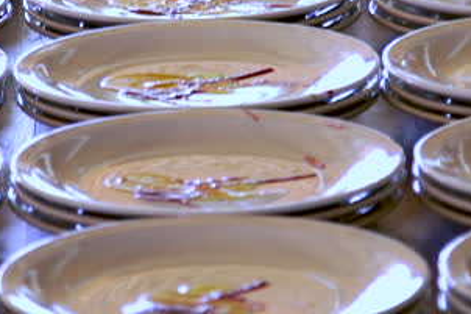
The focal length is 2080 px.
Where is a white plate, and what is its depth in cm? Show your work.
Location: (211, 157)
Edges: (11, 166), (401, 157)
Size in pixels = √((401 − 11)² + (166 − 157)²) = 390 px
Physical size ≈ 27.0 cm
Depth = focal length × physical size / size in pixels = 2080 × 27.0 / 390 = 144.0 cm
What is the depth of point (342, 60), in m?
1.594
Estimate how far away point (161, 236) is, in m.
1.317
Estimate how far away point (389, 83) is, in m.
1.564
